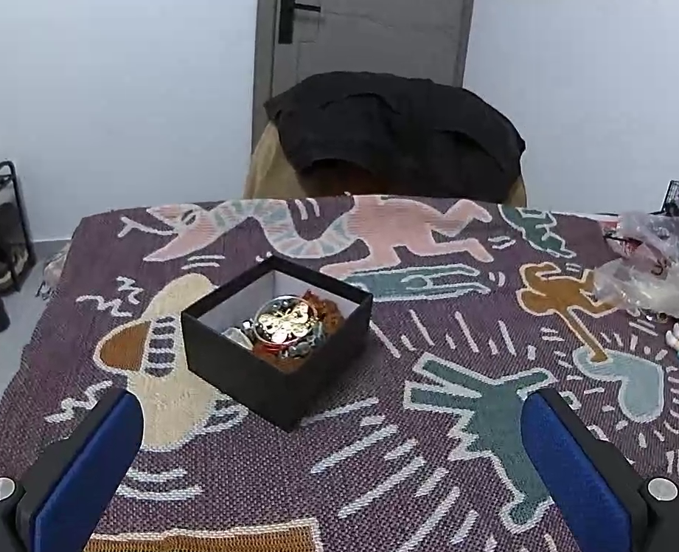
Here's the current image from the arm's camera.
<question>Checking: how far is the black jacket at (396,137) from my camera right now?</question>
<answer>0.785 m</answer>
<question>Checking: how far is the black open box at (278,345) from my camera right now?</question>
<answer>0.339 m</answer>
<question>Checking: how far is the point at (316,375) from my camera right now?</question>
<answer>0.321 m</answer>
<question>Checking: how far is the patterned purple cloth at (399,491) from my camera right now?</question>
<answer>0.276 m</answer>
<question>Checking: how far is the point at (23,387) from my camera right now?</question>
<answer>0.286 m</answer>
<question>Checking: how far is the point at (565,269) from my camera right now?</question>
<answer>0.555 m</answer>
